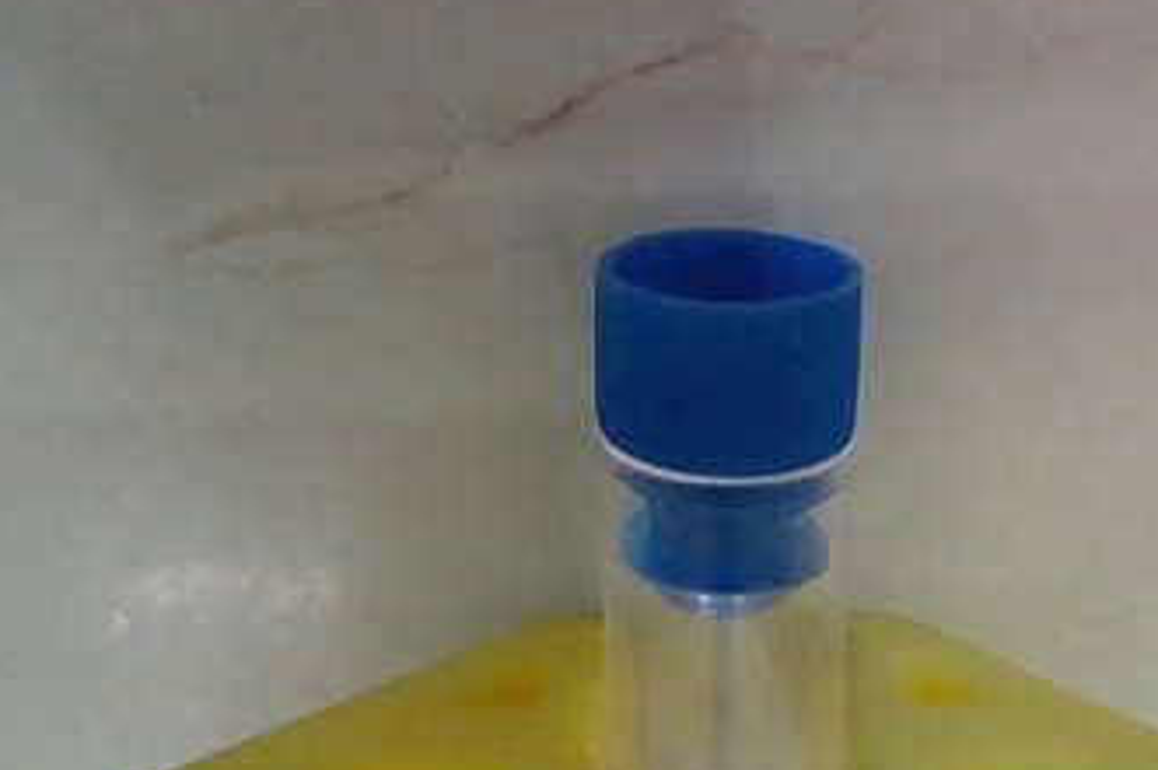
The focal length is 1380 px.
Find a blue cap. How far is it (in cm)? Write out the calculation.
Position in the image: (729, 327)
Endpoints: (596, 353), (858, 353)
Size in the image = 858 - 596 = 262 px
Real size: about 1.5 cm
Depth = focal length * real size / size in the image = 1380 * 1.5 / 262 = 7.9 cm
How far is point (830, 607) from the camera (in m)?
0.086
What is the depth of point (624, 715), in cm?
8.1
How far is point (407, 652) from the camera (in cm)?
9.4
